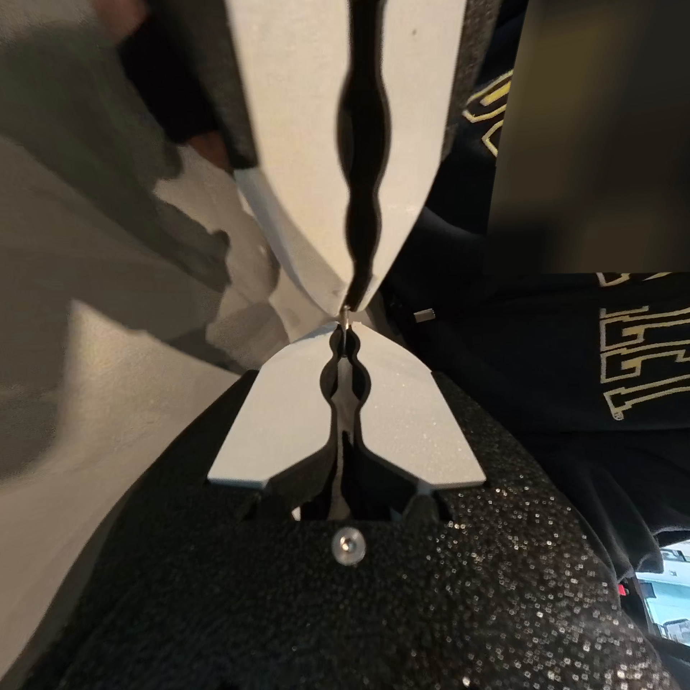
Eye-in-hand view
Input: Give me the range from the camera to the spot at pixel x=212, y=340.
1. 4.4 in 2. 7.7 in 3. 13.6 in
Output: 1. 4.4 in
Input: Estimate how far the spot at pixel x=115, y=11 lies from the spot at pixel x=41, y=363 in the physical scene.
1. 2.0 in 2. 3.5 in
Output: 2. 3.5 in
Input: Is the separation between the spot at pixel x=58, y=341 and the camera under 6 in?
1. Yes 2. No
Output: 1. Yes
